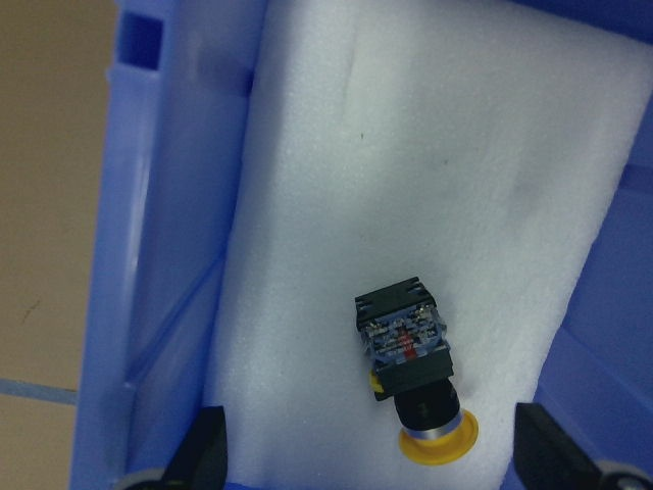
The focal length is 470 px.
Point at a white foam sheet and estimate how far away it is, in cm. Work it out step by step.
Location: (443, 142)
Opposite edges: (234, 222), (577, 275)
Apparent size = sqrt((577 - 234)**2 + (275 - 222)**2) = 347 px
Real size ~ 16.7 cm
Depth = focal length * real size / apparent size = 470 * 16.7 / 347 = 22.6 cm
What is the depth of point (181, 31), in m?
0.108
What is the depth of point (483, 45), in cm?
20.3
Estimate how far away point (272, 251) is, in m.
0.222
